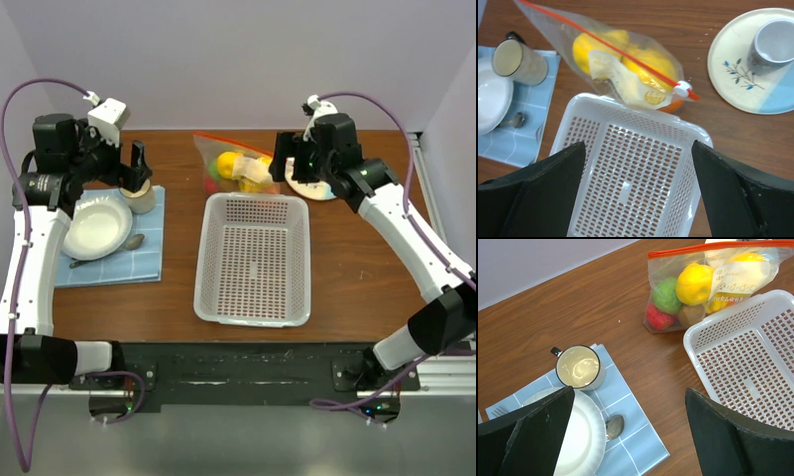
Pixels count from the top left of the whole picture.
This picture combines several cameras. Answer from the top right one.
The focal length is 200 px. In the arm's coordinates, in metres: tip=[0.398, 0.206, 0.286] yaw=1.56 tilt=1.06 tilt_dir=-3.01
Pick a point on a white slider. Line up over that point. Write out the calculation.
White slider: at (683, 89)
Where the gripper would land: (672, 150)
Offset right in the image ≈ 0.034 m
Offset up in the image ≈ 0.055 m
Image right, in the arm's axes = (cos(yaw), sin(yaw)) = (cos(1.56), sin(1.56)) = (0.011, 1.000)
Image up, in the arm's axes = (-sin(yaw), cos(yaw)) = (-1.000, 0.011)
Move = offset right * image right + offset up * image up = 0.034 * (0.011, 1.000) + 0.055 * (-1.000, 0.011) = (-0.055, 0.035) m
Goal = tip + move = (0.398, 0.206) + (-0.055, 0.035) = (0.343, 0.241) m
Length of the move = sqrt((-0.055)^2 + 0.035^2) = 0.065 m
Lined up already (within 0.02 m)? 0.065 >= 0.02, so no
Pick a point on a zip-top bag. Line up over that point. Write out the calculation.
Zip-top bag: at (621, 64)
Where the gripper would land: (672, 150)
Offset right in the image ≈ -0.039 m
Offset up in the image ≈ 0.101 m
Image right, in the arm's axes = (cos(yaw), sin(yaw)) = (cos(1.56), sin(1.56)) = (0.011, 1.000)
Image up, in the arm's axes = (-sin(yaw), cos(yaw)) = (-1.000, 0.011)
Move = offset right * image right + offset up * image up = -0.039 * (0.011, 1.000) + 0.101 * (-1.000, 0.011) = (-0.101, -0.038) m
Goal = tip + move = (0.398, 0.206) + (-0.101, -0.038) = (0.297, 0.168) m
Length of the move = sqrt((-0.101)^2 + (-0.038)^2) = 0.108 m
Lined up already (within 0.02 m)? 0.108 >= 0.02, so no
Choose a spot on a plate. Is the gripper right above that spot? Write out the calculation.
Plate: at (734, 74)
Where the gripper would land: (672, 150)
Offset right in the image ≈ 0.129 m
Offset up in the image ≈ 0.148 m
Image right, in the arm's axes = (cos(yaw), sin(yaw)) = (cos(1.56), sin(1.56)) = (0.011, 1.000)
Image up, in the arm's axes = (-sin(yaw), cos(yaw)) = (-1.000, 0.011)
Move = offset right * image right + offset up * image up = 0.129 * (0.011, 1.000) + 0.148 * (-1.000, 0.011) = (-0.147, 0.131) m
Goal = tip + move = (0.398, 0.206) + (-0.147, 0.131) = (0.251, 0.337) m
Length of the move = sqrt((-0.147)^2 + 0.131^2) = 0.197 m
Lined up (within 0.02 m)? 0.197 >= 0.02, so no
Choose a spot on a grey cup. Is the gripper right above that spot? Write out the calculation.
Grey cup: at (774, 42)
Where the gripper would land: (672, 150)
Offset right in the image ≈ 0.171 m
Offset up in the image ≈ 0.163 m
Image right, in the arm's axes = (cos(yaw), sin(yaw)) = (cos(1.56), sin(1.56)) = (0.011, 1.000)
Image up, in the arm's axes = (-sin(yaw), cos(yaw)) = (-1.000, 0.011)
Move = offset right * image right + offset up * image up = 0.171 * (0.011, 1.000) + 0.163 * (-1.000, 0.011) = (-0.161, 0.173) m
Goal = tip + move = (0.398, 0.206) + (-0.161, 0.173) = (0.237, 0.379) m
Length of the move = sqrt((-0.161)^2 + 0.173^2) = 0.236 m
Lined up (within 0.02 m)? 0.236 >= 0.02, so no
